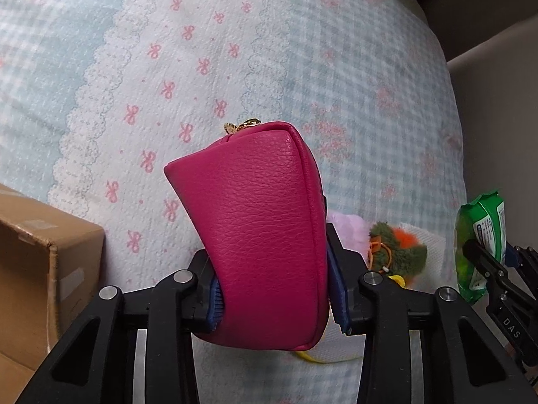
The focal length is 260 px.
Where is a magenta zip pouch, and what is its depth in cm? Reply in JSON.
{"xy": [261, 234], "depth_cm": 8.6}
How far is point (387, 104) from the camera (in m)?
0.300
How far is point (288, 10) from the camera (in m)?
0.265
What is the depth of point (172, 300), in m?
0.066
